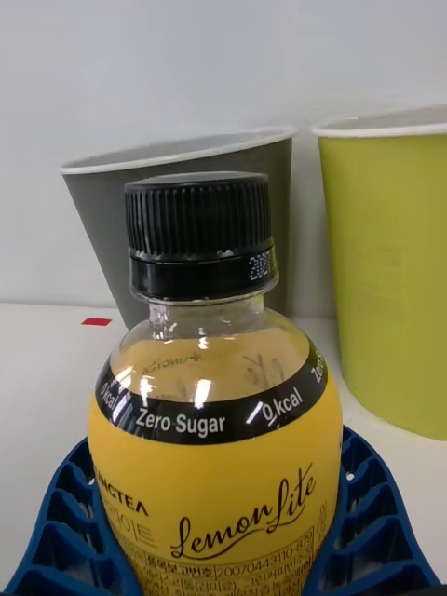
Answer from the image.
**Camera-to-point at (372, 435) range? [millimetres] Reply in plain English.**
297 millimeters.

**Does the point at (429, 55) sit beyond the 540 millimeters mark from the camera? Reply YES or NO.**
NO.

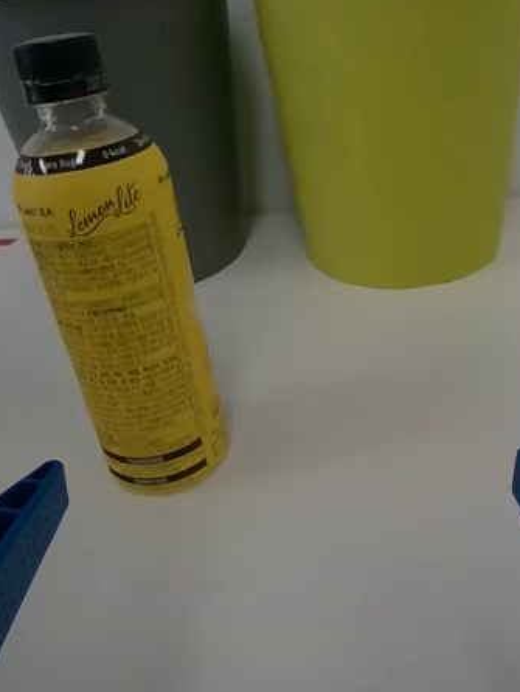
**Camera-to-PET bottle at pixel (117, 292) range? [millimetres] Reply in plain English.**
245 millimeters.

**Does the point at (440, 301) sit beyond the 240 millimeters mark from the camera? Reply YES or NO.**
YES.

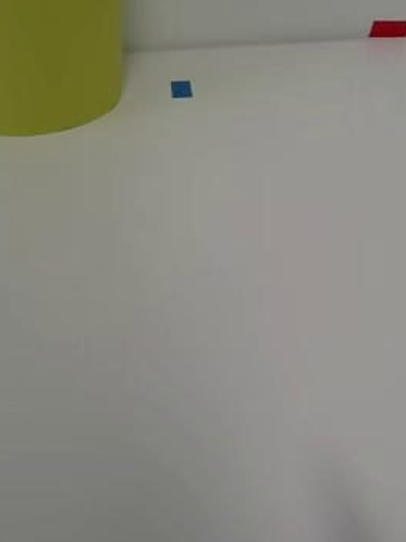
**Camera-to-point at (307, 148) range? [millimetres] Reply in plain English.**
484 millimeters.

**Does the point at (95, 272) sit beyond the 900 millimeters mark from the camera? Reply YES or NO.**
NO.

